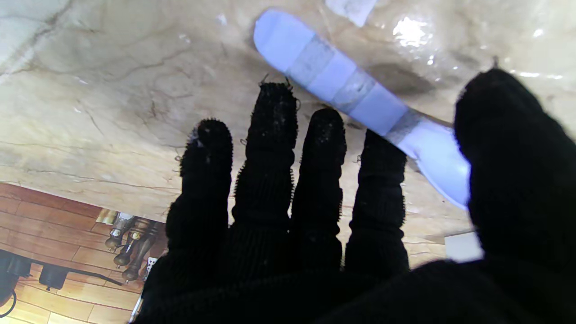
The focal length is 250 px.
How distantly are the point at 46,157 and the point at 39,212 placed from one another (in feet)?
1.26

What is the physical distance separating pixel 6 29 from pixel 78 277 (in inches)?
19.89

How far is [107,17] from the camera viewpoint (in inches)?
3.75

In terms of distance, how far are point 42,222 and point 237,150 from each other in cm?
56.6

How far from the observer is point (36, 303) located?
420mm

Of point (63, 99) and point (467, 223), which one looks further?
point (467, 223)

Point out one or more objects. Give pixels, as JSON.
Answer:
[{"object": "blue scoop", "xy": [355, 95]}]

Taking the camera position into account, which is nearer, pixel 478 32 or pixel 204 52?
pixel 478 32

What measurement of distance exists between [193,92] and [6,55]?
0.10 meters

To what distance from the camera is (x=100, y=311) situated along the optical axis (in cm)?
42.6

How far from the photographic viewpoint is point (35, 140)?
202 mm

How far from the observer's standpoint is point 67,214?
0.49 metres

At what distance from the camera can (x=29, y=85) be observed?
5.53 inches

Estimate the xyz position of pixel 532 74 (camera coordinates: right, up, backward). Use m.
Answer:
(0.088, 0.031, -0.086)

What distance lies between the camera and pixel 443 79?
94mm

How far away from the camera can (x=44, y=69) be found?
0.13 meters

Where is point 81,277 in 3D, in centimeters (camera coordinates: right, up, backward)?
(-37.9, -21.4, -44.5)

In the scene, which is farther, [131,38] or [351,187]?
[351,187]
